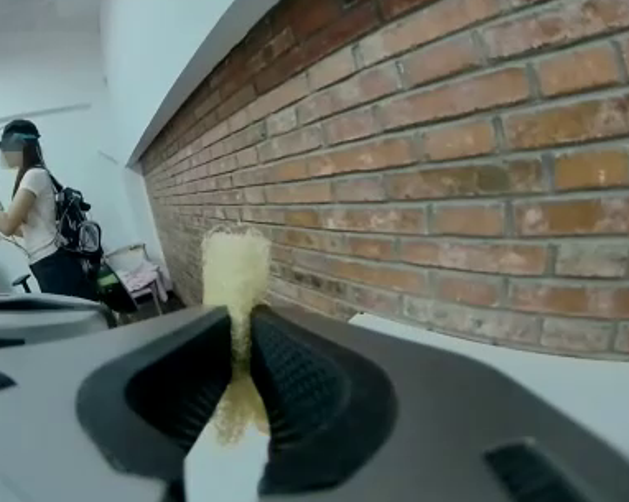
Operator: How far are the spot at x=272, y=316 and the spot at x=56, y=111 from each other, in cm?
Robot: 285.5 centimetres
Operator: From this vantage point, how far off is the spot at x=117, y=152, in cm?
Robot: 172.9 centimetres
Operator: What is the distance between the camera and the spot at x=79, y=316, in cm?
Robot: 10.8 centimetres
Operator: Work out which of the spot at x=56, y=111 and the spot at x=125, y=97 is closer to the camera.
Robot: the spot at x=125, y=97
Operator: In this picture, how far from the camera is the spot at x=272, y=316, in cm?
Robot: 10.2 centimetres
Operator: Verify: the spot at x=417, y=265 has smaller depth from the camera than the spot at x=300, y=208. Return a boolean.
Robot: true
